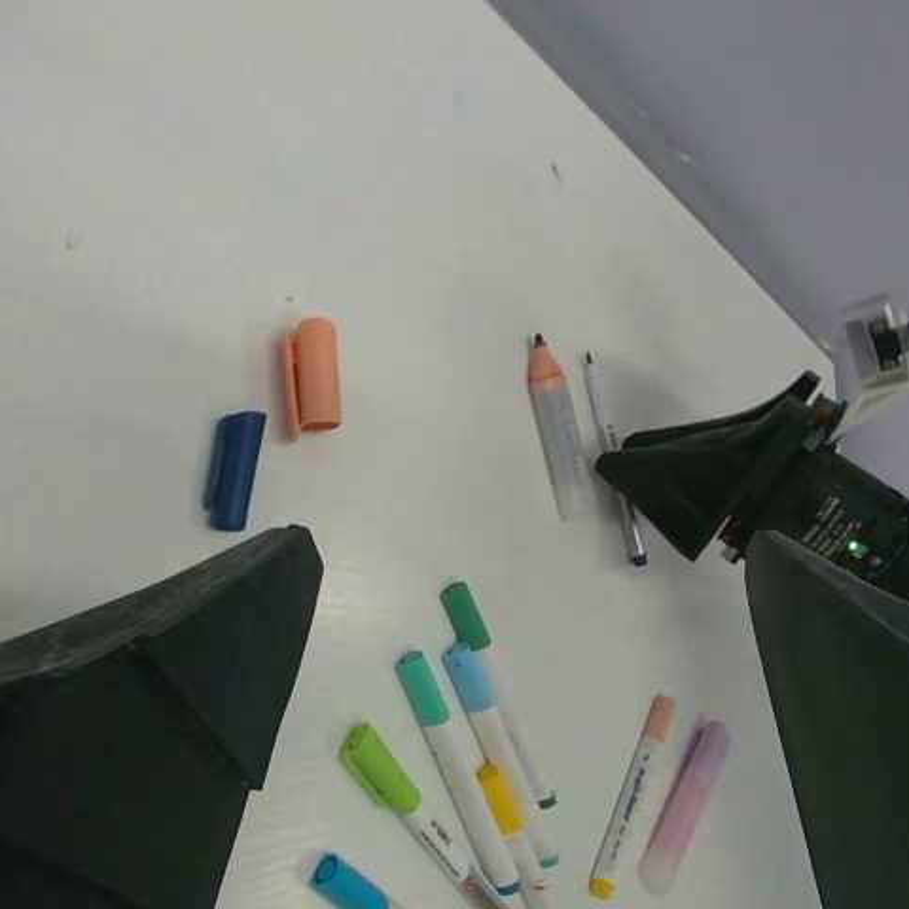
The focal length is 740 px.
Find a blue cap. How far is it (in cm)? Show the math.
Location: (464, 667)
Edges: (454, 644), (483, 709)
Size in the image = √((483 − 454)² + (709 − 644)²) = 71 px
True size ≈ 3.3 cm
Depth = focal length × true size ÷ size in the image = 740 × 3.3 ÷ 71 = 34.4 cm
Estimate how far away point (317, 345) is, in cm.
26.9
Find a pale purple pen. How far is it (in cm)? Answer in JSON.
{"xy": [667, 847], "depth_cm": 43.8}
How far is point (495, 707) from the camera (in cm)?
33.6
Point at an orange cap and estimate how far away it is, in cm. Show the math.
Location: (309, 355)
Edges: (308, 319), (316, 430)
Size in the image = √((316 − 308)² + (430 − 319)²) = 111 px
True size ≈ 4.1 cm
Depth = focal length × true size ÷ size in the image = 740 × 4.1 ÷ 111 = 27.3 cm
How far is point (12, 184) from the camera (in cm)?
21.3
